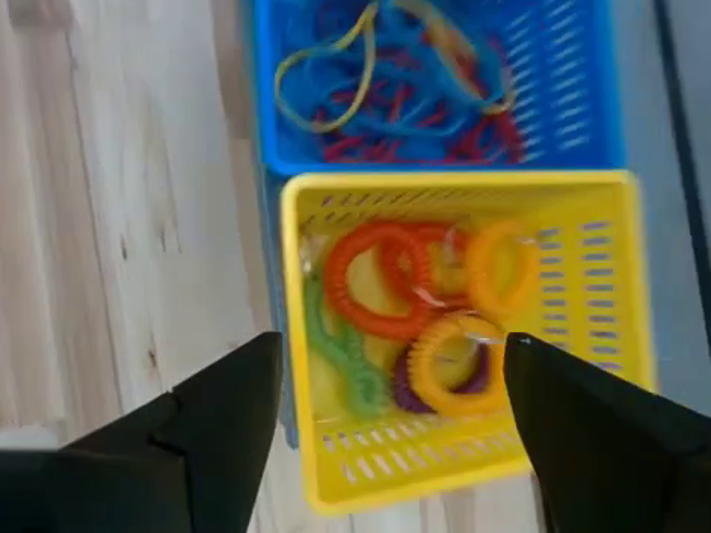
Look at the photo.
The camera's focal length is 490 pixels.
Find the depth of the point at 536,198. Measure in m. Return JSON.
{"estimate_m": 0.217}
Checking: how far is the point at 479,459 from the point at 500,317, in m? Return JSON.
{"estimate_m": 0.066}
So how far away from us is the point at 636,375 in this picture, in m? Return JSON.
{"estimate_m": 0.210}
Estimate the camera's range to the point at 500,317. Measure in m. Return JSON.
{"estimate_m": 0.231}
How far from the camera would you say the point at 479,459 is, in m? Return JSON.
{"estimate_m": 0.199}
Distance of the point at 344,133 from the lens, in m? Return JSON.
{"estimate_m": 0.231}
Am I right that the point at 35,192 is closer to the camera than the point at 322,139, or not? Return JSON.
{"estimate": false}
